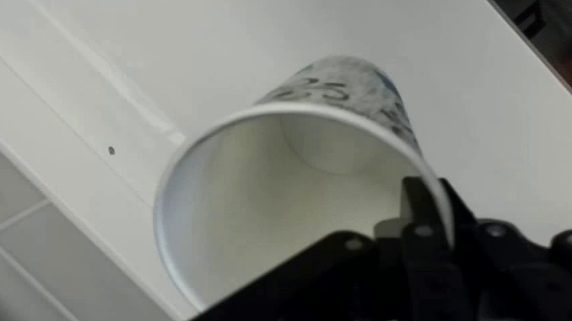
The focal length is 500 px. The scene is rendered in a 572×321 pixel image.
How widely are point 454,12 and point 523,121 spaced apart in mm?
144

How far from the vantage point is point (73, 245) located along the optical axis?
2.475 feet

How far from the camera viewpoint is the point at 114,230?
2.618 ft

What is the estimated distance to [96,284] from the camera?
2.427 ft

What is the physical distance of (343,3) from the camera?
55.9cm

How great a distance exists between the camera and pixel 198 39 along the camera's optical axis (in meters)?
0.67

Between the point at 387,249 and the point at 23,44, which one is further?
the point at 23,44

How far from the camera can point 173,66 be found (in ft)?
2.31

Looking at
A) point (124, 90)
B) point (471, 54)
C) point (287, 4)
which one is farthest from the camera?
point (124, 90)

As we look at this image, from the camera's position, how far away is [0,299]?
656mm

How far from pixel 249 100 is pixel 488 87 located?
12.11 inches

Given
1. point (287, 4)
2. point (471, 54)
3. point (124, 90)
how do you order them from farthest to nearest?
point (124, 90) > point (287, 4) > point (471, 54)

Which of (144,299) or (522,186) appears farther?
(144,299)

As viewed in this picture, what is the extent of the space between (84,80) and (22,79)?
128 mm

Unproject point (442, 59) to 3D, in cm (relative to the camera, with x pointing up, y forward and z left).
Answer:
(11.3, 53.8, -17.4)

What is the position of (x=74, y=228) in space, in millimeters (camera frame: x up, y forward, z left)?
(-100, 770, 310)

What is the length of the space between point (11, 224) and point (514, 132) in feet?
2.18

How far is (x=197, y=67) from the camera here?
2.251 ft

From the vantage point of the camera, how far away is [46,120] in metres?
0.84

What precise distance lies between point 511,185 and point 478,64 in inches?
6.03

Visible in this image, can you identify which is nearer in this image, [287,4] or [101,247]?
[287,4]

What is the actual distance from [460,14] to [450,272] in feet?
1.55

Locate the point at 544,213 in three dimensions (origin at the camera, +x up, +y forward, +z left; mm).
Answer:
(-63, 563, -307)
